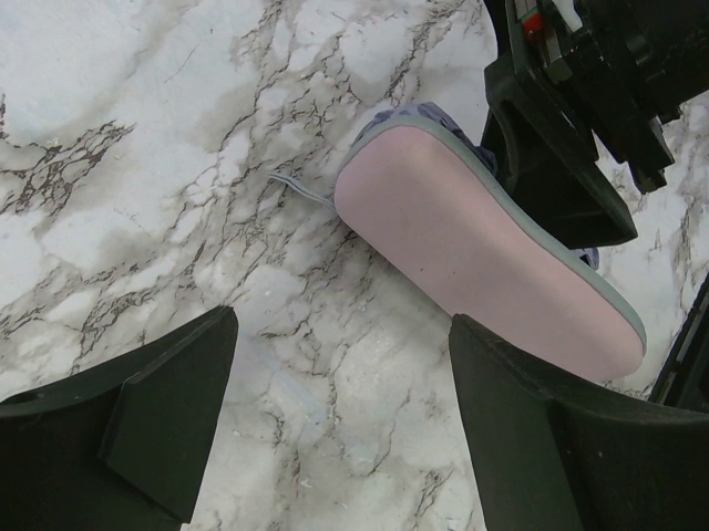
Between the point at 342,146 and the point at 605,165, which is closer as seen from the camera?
the point at 342,146

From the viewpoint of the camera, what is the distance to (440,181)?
181 millimetres

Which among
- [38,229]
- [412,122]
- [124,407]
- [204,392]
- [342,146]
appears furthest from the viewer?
[342,146]

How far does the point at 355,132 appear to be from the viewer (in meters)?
0.28

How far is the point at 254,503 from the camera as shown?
219 mm

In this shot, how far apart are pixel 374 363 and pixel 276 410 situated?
2.48 inches

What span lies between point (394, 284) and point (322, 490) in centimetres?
12.4

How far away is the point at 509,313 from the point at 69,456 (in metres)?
0.19

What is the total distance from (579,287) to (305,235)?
148 mm

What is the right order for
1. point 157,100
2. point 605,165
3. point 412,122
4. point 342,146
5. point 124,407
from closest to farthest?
point 124,407 < point 412,122 < point 157,100 < point 342,146 < point 605,165

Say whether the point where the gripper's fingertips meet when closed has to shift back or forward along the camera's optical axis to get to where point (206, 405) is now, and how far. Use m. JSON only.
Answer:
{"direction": "back", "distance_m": 0.030}

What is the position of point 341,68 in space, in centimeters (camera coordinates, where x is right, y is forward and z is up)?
(-1.1, 29.0, 13.6)

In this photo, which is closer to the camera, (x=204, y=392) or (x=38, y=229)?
(x=204, y=392)

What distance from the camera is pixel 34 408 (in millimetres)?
62

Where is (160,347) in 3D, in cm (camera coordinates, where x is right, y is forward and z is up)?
(-4.7, 10.3, -1.8)

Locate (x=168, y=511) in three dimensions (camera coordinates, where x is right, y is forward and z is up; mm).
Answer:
(-43, 97, -54)

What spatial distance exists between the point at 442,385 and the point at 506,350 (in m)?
0.17

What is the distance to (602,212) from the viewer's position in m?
0.18

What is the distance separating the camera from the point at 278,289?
24.5 centimetres

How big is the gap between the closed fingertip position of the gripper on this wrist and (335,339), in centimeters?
10.5

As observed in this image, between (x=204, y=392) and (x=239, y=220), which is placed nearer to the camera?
(x=204, y=392)

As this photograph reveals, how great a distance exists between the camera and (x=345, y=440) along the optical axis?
0.794 feet

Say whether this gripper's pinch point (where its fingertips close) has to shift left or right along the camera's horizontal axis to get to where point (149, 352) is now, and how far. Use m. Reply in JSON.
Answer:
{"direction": "left", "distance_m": 0.042}

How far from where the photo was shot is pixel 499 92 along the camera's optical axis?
150mm

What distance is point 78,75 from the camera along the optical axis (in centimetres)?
22.8

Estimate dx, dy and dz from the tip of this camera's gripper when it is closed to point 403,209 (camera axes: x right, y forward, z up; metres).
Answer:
(0.028, 0.050, 0.047)

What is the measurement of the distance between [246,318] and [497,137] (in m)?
0.16
